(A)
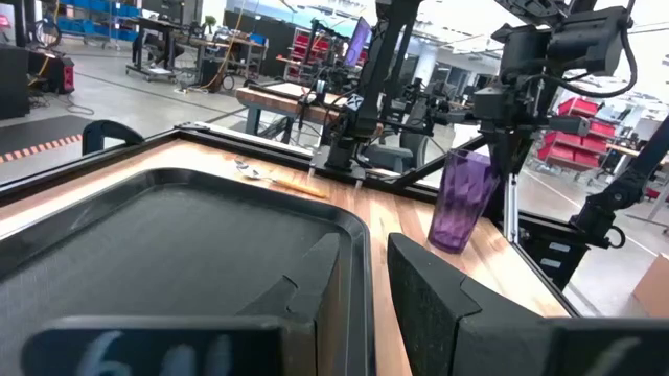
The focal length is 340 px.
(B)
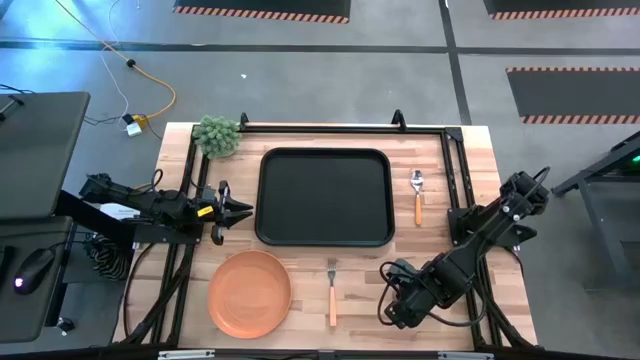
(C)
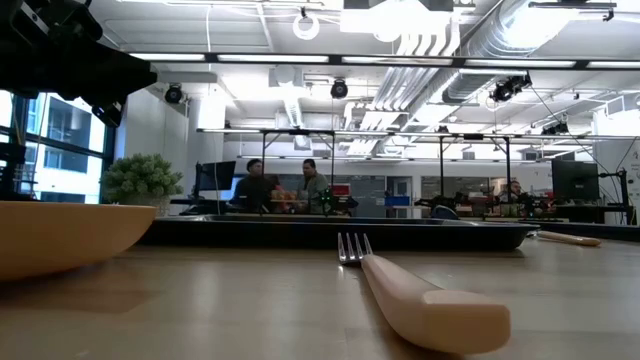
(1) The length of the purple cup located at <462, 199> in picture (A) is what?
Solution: Approx. 16.9 cm.
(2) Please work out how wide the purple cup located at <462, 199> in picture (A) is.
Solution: Approx. 7.5 cm.
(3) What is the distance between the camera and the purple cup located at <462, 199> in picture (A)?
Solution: Approx. 52.3 cm.
